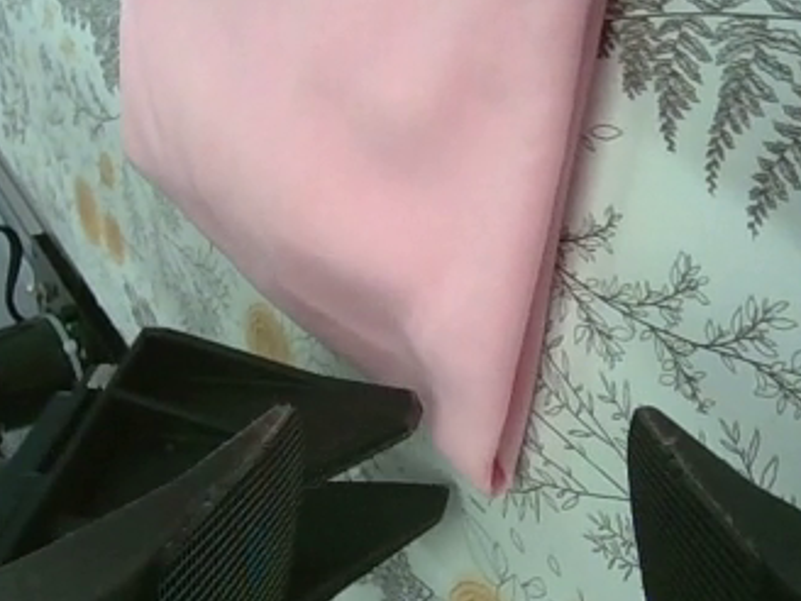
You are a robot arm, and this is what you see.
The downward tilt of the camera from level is 31°.
